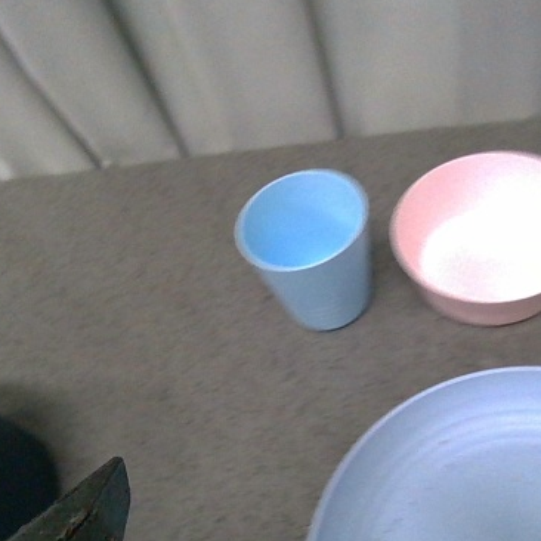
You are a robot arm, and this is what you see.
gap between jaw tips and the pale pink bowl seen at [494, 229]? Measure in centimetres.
33.5 centimeters
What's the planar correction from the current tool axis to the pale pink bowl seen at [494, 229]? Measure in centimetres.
right 11.6 centimeters, then down 6.5 centimeters
